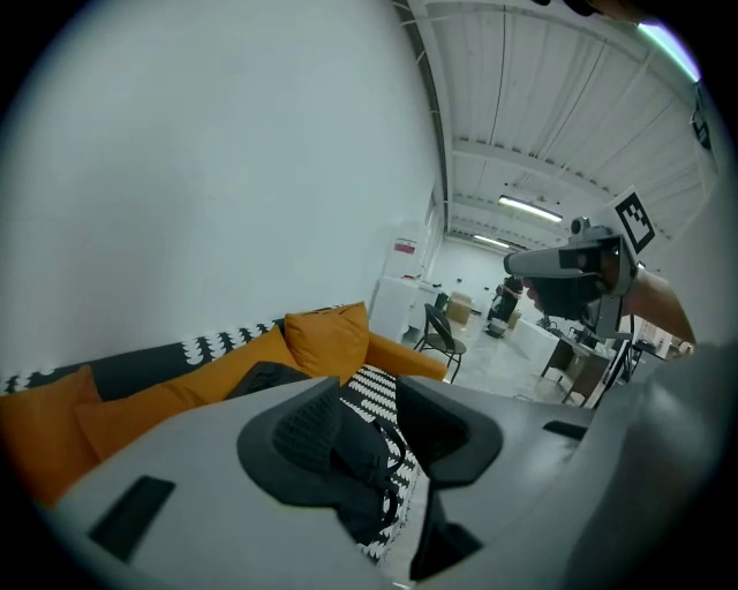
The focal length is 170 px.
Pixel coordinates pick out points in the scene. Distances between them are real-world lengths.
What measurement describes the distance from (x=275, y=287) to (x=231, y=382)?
37.7 centimetres

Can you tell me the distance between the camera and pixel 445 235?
571.6 centimetres

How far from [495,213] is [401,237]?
390.1 cm

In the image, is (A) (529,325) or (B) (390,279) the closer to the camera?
(B) (390,279)

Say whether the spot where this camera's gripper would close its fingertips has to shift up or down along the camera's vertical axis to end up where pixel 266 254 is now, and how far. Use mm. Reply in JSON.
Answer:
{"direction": "up", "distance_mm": 189}

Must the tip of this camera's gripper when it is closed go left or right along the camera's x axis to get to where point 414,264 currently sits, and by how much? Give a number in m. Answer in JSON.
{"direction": "right", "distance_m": 0.370}

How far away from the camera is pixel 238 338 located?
0.474 m

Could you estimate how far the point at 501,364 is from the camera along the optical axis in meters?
2.465

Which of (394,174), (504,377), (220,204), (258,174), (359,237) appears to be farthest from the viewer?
(504,377)

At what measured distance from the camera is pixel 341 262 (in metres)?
0.968

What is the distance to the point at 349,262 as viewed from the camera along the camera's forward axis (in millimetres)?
1050

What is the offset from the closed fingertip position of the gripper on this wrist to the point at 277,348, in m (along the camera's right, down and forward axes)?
(-0.282, 0.111, 0.366)

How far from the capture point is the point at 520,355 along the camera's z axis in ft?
10.189

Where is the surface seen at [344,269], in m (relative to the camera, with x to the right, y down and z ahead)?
(-0.146, -0.146, 1.017)

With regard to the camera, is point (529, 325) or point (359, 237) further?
point (529, 325)

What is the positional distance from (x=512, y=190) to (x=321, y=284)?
4.071 meters

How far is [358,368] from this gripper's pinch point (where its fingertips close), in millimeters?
845

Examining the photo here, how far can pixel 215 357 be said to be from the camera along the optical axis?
37.8 centimetres

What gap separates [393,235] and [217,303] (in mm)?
1409

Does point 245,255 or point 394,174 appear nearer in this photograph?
point 245,255

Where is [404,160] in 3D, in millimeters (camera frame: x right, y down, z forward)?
(300, -1137, 1266)

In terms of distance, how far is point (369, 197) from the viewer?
100.3 centimetres

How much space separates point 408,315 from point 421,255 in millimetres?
531

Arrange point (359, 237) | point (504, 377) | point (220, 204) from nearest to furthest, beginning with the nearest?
point (220, 204)
point (359, 237)
point (504, 377)

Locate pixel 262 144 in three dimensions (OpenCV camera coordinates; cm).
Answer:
(-31.5, -44.2, 37.4)

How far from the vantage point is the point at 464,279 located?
5.644 m

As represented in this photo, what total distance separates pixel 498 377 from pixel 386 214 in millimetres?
2604
